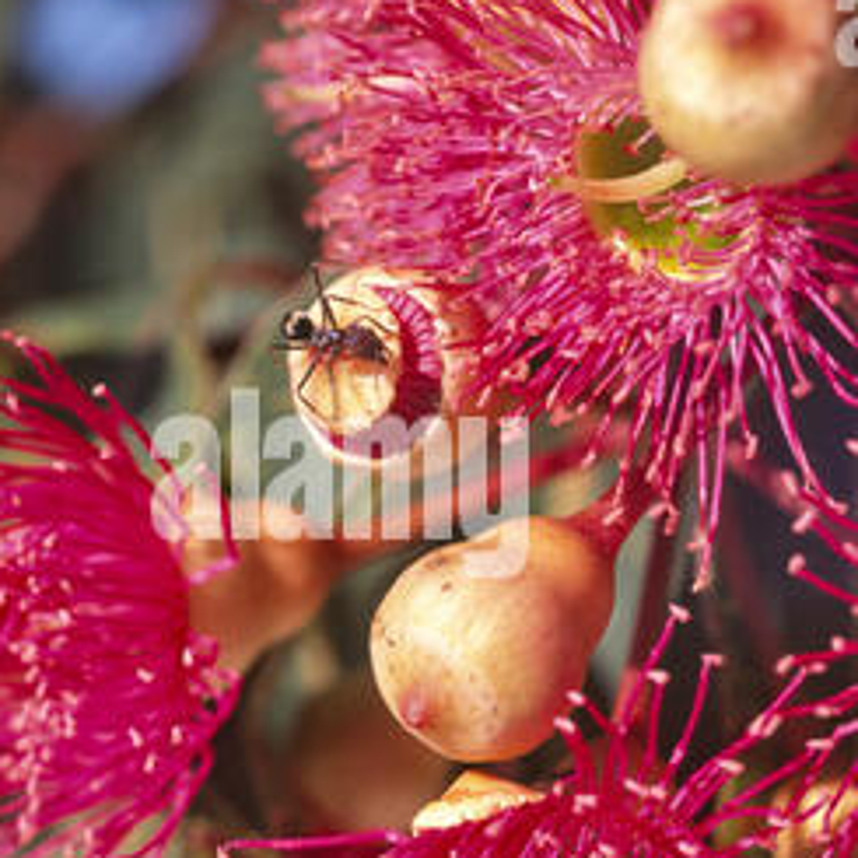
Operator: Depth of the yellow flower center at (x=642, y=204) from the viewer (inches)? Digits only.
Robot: 6.8
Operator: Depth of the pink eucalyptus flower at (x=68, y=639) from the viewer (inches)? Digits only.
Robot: 7.5
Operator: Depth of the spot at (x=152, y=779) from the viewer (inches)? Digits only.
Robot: 7.4
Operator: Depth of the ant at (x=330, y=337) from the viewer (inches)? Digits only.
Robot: 7.0
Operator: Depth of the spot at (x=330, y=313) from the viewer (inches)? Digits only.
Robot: 7.1
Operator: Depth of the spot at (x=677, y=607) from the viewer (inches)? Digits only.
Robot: 6.7
